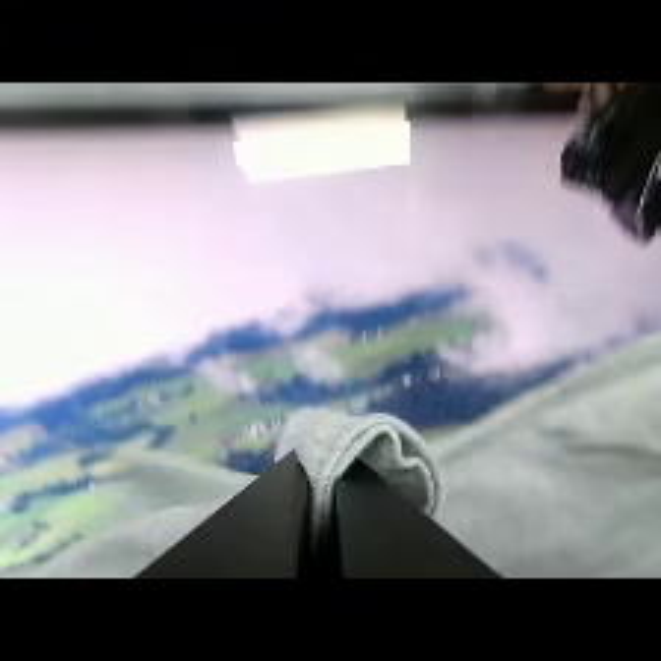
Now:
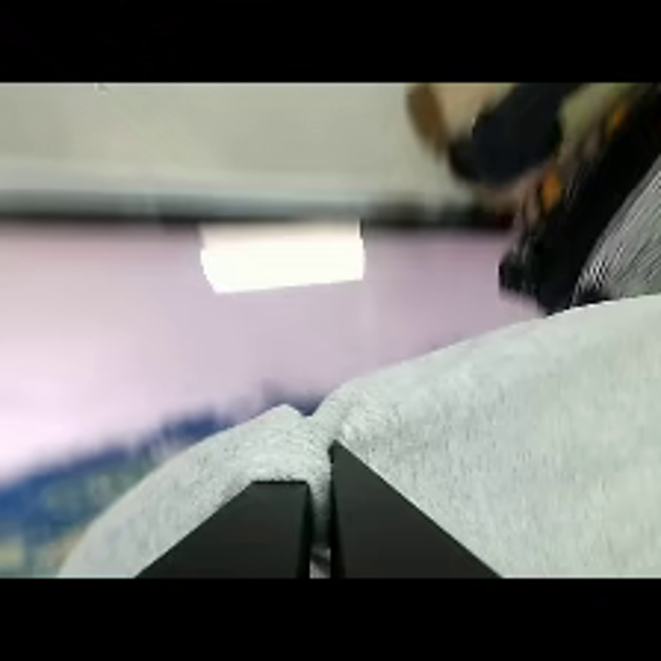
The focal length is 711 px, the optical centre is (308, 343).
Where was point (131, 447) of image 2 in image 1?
[176, 364]
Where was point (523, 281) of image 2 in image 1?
[588, 171]
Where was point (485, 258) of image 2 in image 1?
[545, 141]
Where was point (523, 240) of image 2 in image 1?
[590, 124]
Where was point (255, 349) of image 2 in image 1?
[301, 255]
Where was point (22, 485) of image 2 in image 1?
[69, 405]
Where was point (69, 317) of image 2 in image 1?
[105, 226]
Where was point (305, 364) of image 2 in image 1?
[355, 269]
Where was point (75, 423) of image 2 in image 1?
[118, 339]
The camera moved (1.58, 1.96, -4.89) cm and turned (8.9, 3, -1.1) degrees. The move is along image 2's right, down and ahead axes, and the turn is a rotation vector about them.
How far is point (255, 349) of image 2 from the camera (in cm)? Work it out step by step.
Match in image 1: (301, 255)
Lens distortion: small
Without the rotation = (301, 255) rotated by (-8.9, -3, 1.1) degrees = (264, 365)
Shift in y = 365 - 349 = 16 px
Pixels from centre = 365 - 343 = 22 px
Depth = (focal length * move down - pixels from centre * move ahead) / shift = (711 * 1.96 - 22 * (-4.89)) / 16 = (1393.56 - (-107.58)) / 16 = 1501.14 / 16 = 93.8 cm
